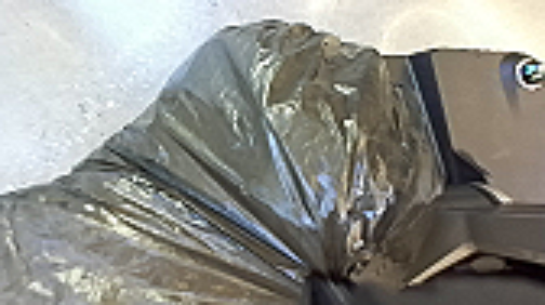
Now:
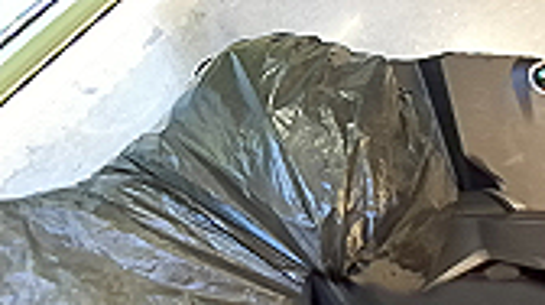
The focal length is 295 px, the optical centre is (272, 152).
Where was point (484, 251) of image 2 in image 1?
[471, 244]
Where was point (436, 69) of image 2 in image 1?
[426, 64]
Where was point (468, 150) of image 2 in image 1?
[457, 145]
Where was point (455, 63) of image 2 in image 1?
[446, 59]
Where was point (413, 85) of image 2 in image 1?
[403, 79]
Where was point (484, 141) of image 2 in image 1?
[473, 135]
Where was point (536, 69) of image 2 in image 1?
[523, 66]
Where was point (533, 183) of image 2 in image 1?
[519, 176]
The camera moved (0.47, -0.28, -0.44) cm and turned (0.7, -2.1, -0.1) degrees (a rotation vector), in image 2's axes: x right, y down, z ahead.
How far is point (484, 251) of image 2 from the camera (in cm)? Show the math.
Same point in image 1: (471, 244)
Lens distortion: small
Without the rotation = (471, 244) rotated by (-0.7, 2.1, 0.1) degrees = (488, 251)
Parallax in x = 488 - 484 = 4 px, too small to triangulate
Depth by eye ≈ 29.5 cm
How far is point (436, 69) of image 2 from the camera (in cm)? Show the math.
Same point in image 1: (426, 64)
Lens distortion: small
Without the rotation = (426, 64) rotated by (-0.7, 2.1, 0.1) degrees = (440, 66)
Parallax in x = 440 - 436 = 4 px, too small to triangulate
Depth by eye ≈ 50.9 cm
